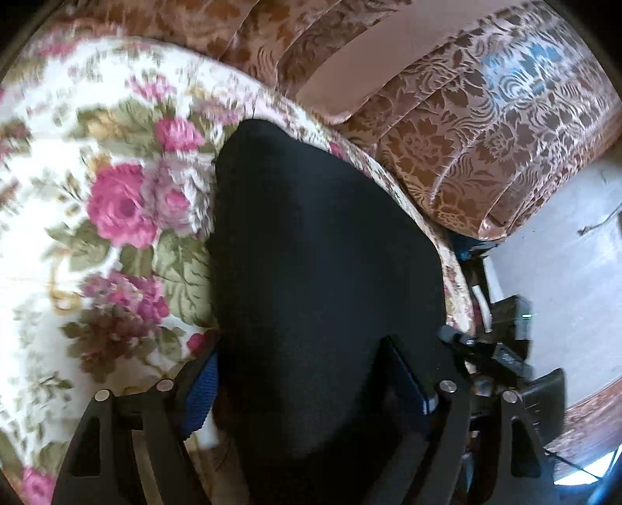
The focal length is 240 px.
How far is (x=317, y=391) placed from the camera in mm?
91

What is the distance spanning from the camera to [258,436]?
85 millimetres

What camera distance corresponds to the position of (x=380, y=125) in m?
0.453

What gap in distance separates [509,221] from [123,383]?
3.420ft

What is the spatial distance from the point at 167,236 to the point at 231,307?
61 millimetres

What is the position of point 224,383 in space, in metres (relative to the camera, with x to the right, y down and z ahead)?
(-0.041, 0.057, 0.105)

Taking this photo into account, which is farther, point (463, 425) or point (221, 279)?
point (221, 279)

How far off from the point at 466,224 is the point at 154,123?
76.6 centimetres

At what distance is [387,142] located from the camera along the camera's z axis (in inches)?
21.58

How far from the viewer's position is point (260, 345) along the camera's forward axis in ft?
0.313

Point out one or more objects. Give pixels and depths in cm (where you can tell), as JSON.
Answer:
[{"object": "pants", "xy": [322, 280], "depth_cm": 11.3}, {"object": "bed", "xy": [77, 163]}]

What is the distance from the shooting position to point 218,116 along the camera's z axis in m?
0.193

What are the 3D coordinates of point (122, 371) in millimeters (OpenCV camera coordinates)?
(-84, 46, 78)

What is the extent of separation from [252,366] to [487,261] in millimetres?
1327

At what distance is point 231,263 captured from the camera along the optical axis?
0.112 metres

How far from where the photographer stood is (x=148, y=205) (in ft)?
0.384

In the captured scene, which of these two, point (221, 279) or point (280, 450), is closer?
point (280, 450)

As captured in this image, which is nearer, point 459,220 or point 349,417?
point 349,417
